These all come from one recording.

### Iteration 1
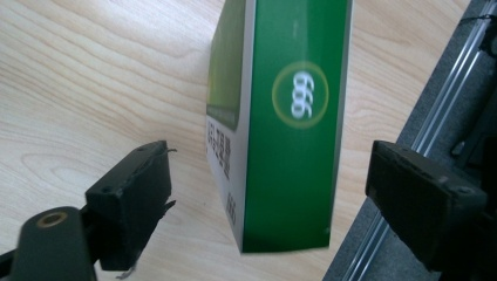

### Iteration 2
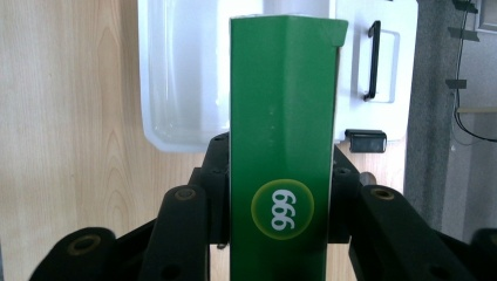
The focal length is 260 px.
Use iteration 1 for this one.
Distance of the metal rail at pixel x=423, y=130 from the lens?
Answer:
Approx. 98.3cm.
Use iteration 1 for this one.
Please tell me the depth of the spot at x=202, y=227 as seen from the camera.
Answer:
Approx. 21.6cm.
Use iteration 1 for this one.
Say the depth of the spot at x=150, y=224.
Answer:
Approx. 7.9cm.
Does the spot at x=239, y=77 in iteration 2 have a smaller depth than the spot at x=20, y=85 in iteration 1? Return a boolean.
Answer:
True
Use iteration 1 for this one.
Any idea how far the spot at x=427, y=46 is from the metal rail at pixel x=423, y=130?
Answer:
Approx. 91.4cm.
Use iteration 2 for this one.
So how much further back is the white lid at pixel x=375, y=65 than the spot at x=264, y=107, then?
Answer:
Approx. 27.0cm.
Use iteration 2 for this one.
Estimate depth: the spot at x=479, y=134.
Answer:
Approx. 131.1cm.
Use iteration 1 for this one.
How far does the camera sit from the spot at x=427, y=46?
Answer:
Approx. 23.1cm.
